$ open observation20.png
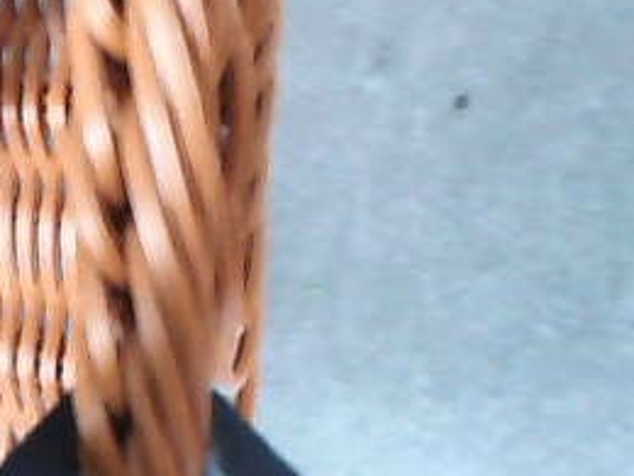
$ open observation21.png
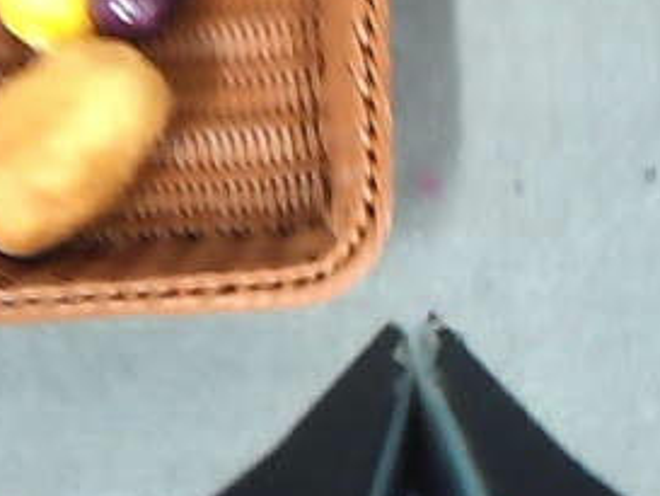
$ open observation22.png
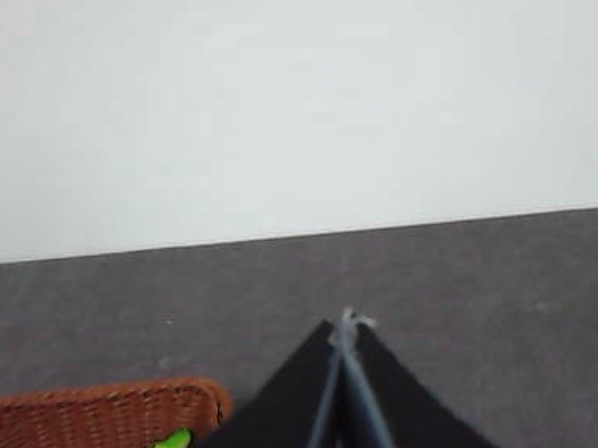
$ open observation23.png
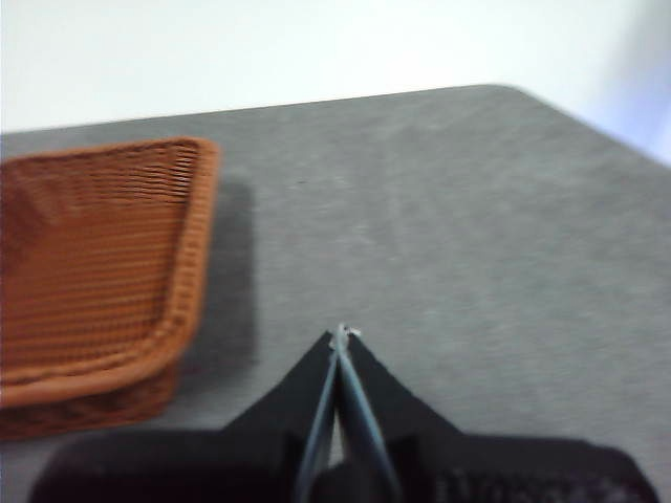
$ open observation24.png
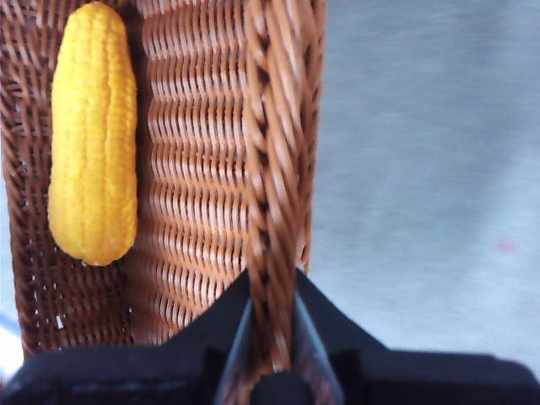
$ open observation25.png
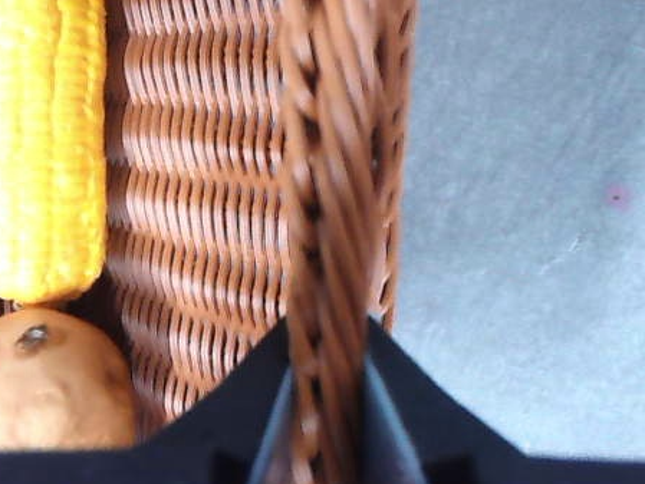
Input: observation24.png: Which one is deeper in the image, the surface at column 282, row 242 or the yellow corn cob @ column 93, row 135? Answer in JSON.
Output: {"value": "yellow corn cob @ column 93, row 135"}
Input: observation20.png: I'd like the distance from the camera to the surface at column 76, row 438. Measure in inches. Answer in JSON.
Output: {"value_in": 4.4}
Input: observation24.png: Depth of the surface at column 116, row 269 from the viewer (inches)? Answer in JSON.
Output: {"value_in": 9.7}
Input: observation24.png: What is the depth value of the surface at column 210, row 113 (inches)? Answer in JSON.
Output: {"value_in": 7.3}
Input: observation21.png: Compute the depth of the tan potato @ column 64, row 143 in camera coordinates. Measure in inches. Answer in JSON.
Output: {"value_in": 15.9}
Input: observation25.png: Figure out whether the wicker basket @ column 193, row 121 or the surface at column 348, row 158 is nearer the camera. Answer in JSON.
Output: {"value": "surface at column 348, row 158"}
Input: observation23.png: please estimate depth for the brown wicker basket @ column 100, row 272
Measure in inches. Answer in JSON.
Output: {"value_in": 13.8}
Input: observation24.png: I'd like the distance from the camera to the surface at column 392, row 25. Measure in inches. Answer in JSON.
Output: {"value_in": 11.5}
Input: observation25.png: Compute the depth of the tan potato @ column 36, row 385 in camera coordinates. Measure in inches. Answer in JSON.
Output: {"value_in": 7.4}
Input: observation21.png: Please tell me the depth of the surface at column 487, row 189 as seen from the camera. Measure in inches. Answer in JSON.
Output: {"value_in": 17.3}
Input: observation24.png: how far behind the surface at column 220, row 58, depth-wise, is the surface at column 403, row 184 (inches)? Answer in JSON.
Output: {"value_in": 4.8}
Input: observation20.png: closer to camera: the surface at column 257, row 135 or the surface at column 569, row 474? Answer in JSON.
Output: {"value": "surface at column 257, row 135"}
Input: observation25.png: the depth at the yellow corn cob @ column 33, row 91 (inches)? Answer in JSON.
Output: {"value_in": 7.7}
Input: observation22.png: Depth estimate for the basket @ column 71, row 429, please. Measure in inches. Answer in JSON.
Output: {"value_in": 21.3}
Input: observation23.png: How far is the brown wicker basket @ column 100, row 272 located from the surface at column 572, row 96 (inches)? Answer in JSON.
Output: {"value_in": 30.4}
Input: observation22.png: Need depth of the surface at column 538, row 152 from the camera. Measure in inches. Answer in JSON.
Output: {"value_in": 30.2}
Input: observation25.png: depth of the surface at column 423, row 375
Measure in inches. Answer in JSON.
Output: {"value_in": 4.2}
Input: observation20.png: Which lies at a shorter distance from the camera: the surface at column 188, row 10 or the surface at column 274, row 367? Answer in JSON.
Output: {"value": "surface at column 188, row 10"}
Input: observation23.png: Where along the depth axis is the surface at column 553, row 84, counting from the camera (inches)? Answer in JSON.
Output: {"value_in": 30.7}
